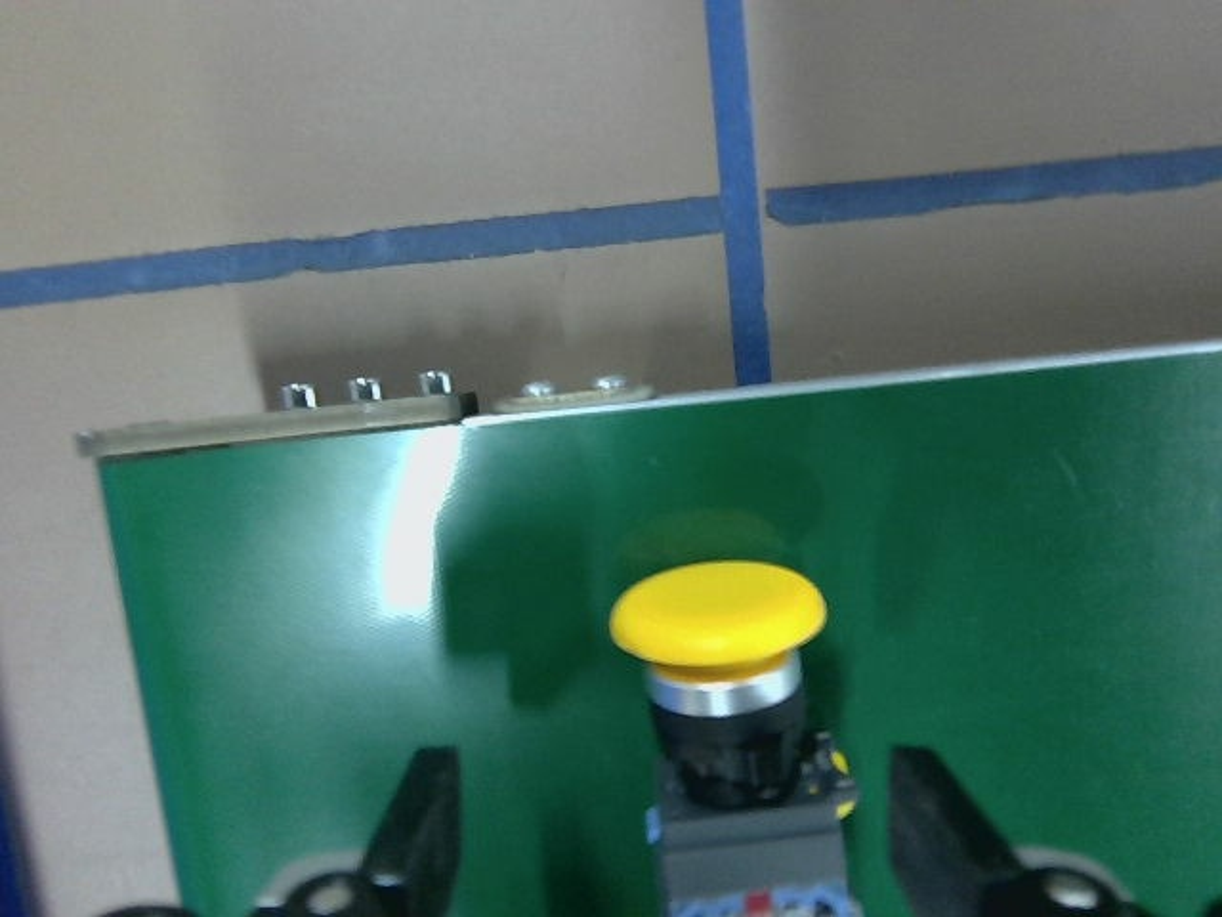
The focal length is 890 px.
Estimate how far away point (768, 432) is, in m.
0.18
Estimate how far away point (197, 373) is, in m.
0.25
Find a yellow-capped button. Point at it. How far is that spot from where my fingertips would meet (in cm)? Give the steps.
Where the fingertips would meet: at (684, 779), depth ~ 16.0 cm
Yellow-capped button: at (716, 616), depth ~ 16.9 cm
Forward = object depth - fingertip depth = 16.9 - 16.0 = 0.9 cm
Right of the fingertips ~ 0.7 cm
Down from the fingertips ~ -2.8 cm
Straight-line distance = sqrt(forward**2 + right**2 + down**2) = sqrt(0.9**2 + 0.7**2 + (-2.8)**2) = 3.0 cm
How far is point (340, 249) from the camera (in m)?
0.24
